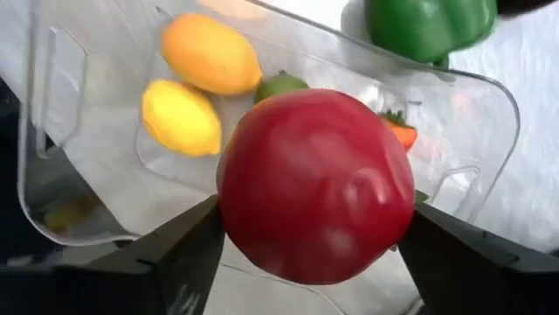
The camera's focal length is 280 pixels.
> Cutting the print down the middle and keeping only the right piece, would you still have most of the yellow lemon-shaped fruit at (182, 117)?
no
> Suppose a laser rangefinder on the camera measures both. Which reflection returns later, the orange oval fruit at (210, 53) or the round red fruit at (316, 183)?
the orange oval fruit
> If this photo were mirrored horizontally, which would appear on the left, the yellow lemon-shaped fruit at (182, 117) or the round red fruit at (316, 183)?
the round red fruit
> Camera's-eye view: which sideways move, right or left, would carry the gripper clear of the orange oval fruit at (210, 53)?
right
> Using column numbers that increase to the right, is the column of the round red fruit at (316, 183) the smaller number compared with the orange oval fruit at (210, 53)?
no
> If a photographer sorted just the yellow lemon-shaped fruit at (182, 117) and the round red fruit at (316, 183) into near and far layers, would the round red fruit at (316, 183) go in the background or the foreground?
the foreground
